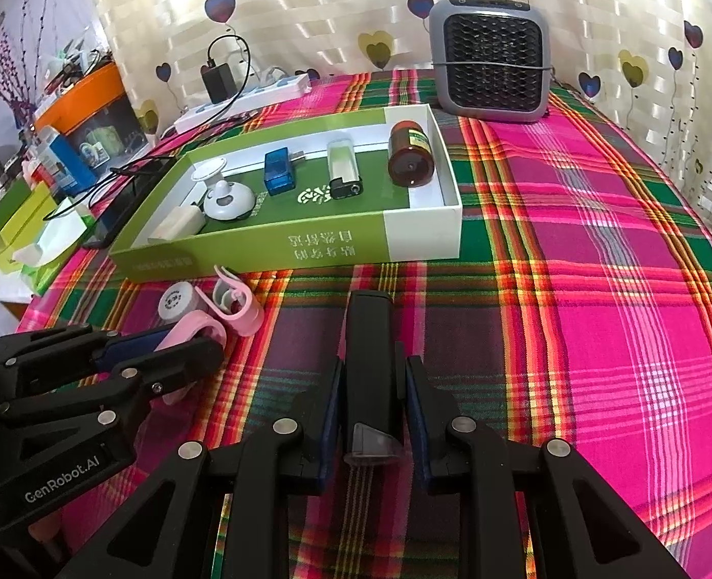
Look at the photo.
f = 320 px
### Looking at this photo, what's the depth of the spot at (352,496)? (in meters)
0.101 meters

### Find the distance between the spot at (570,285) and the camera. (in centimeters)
13.7 centimeters

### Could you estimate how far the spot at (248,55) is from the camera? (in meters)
0.436 meters

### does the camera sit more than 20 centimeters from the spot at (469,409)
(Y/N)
N

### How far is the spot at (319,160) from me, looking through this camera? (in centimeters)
25.4 centimeters

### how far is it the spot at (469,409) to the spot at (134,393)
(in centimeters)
12.9 centimeters

